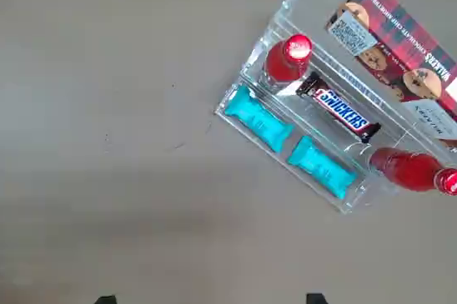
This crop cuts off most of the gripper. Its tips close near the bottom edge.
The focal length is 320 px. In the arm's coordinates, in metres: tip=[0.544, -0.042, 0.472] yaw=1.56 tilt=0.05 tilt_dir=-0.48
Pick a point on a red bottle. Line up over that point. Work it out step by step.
Red bottle: at (416, 171)
Where the gripper would land: (235, 172)
Error right in the picture ≈ 0.233 m
Error up in the picture ≈ 0.026 m
Picture right, in the arm's axes = (cos(yaw), sin(yaw)) = (cos(1.56), sin(1.56)) = (0.011, 1.000)
Picture up, in the arm's axes = (-sin(yaw), cos(yaw)) = (-1.000, 0.011)
Move = error right × picture right + error up × picture up = 0.233 × (0.011, 1.000) + 0.026 × (-1.000, 0.011) = (-0.023, 0.233) m
Goal = tip + move = (0.544, -0.042) + (-0.023, 0.233) = (0.521, 0.191) m
Distance to move = √((-0.023)² + 0.233²) = 0.234 m
Lined up already (within 0.02 m)? 0.234 ≥ 0.02, so no
